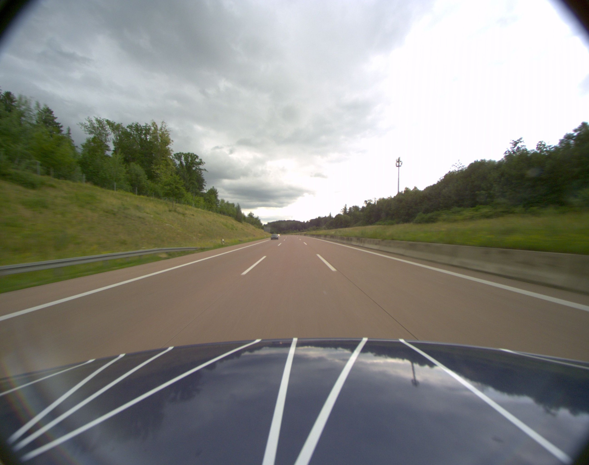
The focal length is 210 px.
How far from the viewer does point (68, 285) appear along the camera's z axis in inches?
296

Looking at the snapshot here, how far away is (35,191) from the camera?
61.8 feet

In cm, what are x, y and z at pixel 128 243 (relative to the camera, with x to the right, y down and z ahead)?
(-1474, 75, 1828)

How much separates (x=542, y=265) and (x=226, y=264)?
12.0m

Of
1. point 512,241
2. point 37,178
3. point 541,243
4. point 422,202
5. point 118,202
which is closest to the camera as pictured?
point 541,243

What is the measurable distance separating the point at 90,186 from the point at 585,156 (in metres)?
71.1

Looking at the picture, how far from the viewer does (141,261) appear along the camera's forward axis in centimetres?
1251

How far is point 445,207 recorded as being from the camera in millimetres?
54507

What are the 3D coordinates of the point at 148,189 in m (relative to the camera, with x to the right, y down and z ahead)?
(-33.95, -10.40, 47.76)

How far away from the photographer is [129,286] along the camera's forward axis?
23.6 feet

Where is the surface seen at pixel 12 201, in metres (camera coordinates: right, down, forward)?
(-20.34, -2.40, 14.88)

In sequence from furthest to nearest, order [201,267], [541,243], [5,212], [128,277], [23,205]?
[23,205] > [5,212] > [201,267] > [128,277] > [541,243]

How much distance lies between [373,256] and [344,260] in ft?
8.54

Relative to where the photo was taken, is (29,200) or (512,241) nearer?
(512,241)

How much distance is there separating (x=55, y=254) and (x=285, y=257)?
13426 mm

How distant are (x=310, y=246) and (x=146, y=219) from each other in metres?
21.9

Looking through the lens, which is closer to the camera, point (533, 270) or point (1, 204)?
point (533, 270)

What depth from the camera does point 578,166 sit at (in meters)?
31.3

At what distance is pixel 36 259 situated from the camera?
10.7 m

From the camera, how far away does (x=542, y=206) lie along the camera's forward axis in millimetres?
34903

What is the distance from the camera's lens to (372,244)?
16.9 m

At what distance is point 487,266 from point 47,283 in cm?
1541
